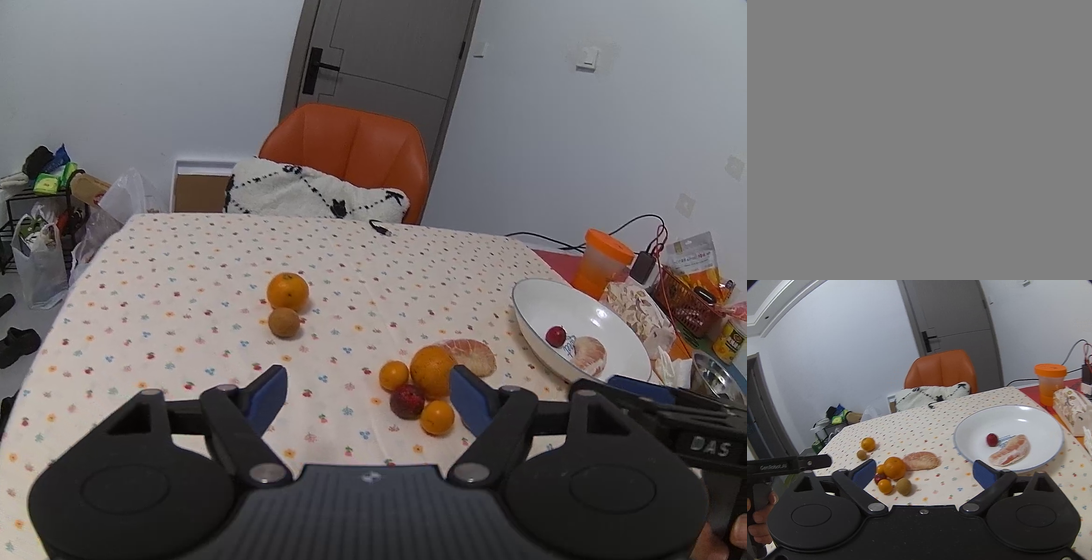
am i right that the point at (x=970, y=348) is further from camera than the white plate seen at (x=1027, y=418)
Yes or no? Answer: Yes.
Kindly provide the distance between the orange-lidded cup seen at (x=1050, y=383) and the white plate seen at (x=1027, y=418). Round it. Answer: It's about 0.14 m.
Between the point at (x=952, y=324) and the orange-lidded cup seen at (x=1050, y=383), which is further from where the shot was taken? Answer: The point at (x=952, y=324) is further.
From this vantage point, how far off is the point at (x=835, y=357)? Round it. Answer: 1.56 m.
